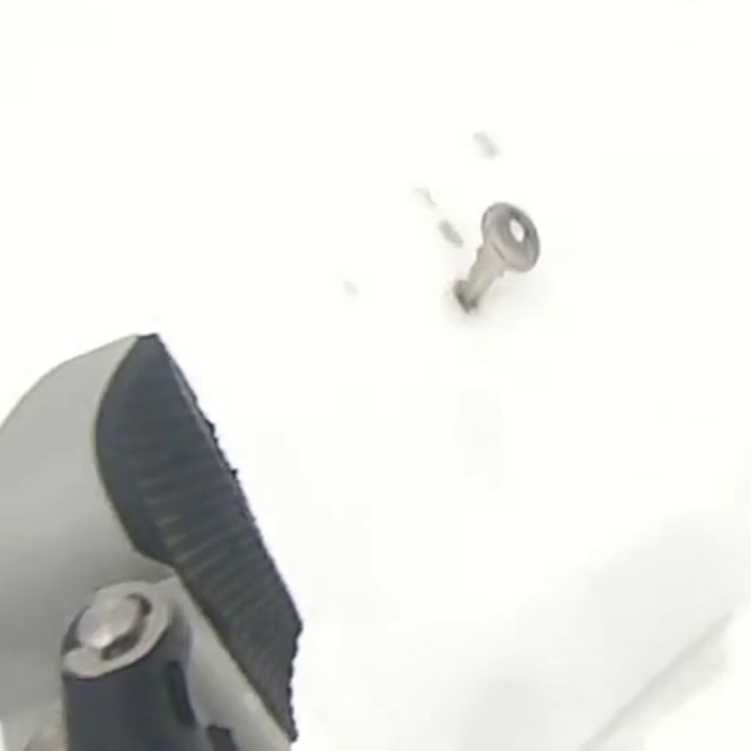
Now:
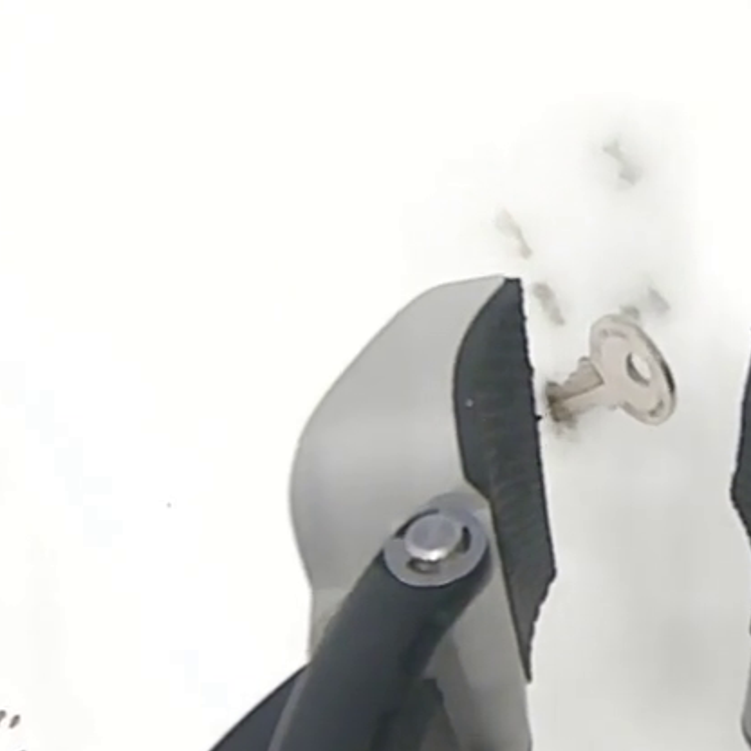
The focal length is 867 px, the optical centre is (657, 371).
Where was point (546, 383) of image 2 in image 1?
[454, 282]
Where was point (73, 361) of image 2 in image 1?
[105, 323]
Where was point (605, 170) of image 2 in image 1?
[476, 149]
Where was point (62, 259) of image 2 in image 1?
[95, 253]
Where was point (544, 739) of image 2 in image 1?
[484, 534]
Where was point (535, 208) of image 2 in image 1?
[434, 178]
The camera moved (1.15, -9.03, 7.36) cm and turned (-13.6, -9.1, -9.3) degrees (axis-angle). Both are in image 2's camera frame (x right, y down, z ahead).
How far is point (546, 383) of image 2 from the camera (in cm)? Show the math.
In image 1: (454, 282)
Lens distortion: small
Corrected for the turn = (454, 282) rotated by (13.6, 9.1, 9.3) degrees = (622, 48)
Parallax in y = 48 − 383 = -335 px
Pixels from centre = 48 − 371 = -323 px
Depth = (focal length × move down − pixels from centre × move ahead) / parallax = (867 × (-9.03) − (-323) × 7.36) / (-335) = (-7829.01 − (-2377.28)) / (-335) = -5451.73 / (-335) = 16.3 cm
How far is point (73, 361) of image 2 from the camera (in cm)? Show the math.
In image 1: (105, 323)
Lens distortion: too large to triangulate
Depth by eye ≈ 17.1 cm
